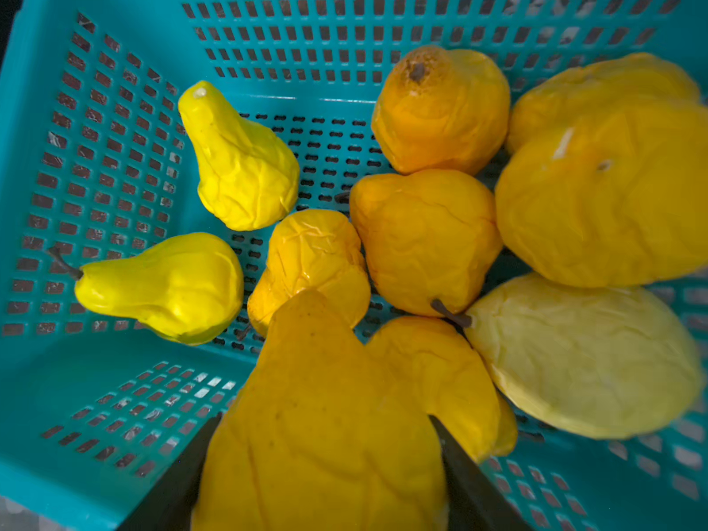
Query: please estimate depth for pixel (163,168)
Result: About 7.9 in.
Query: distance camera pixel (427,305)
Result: Around 5.9 in.
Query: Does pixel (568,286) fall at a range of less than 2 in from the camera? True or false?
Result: false
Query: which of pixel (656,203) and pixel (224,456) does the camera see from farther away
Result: Pixel (656,203), it's more distant.
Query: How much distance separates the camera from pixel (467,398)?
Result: It's 5.2 in away.
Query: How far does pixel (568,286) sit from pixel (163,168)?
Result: They're about 9.7 in apart.
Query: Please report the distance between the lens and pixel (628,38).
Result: Around 6.3 in.
